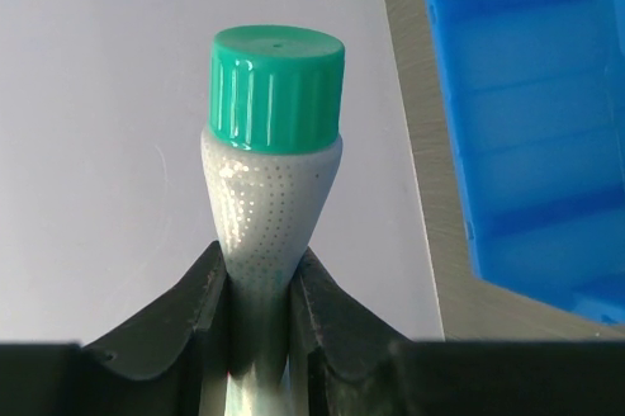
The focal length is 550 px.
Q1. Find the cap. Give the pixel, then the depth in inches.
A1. column 277, row 88, 3.9 in

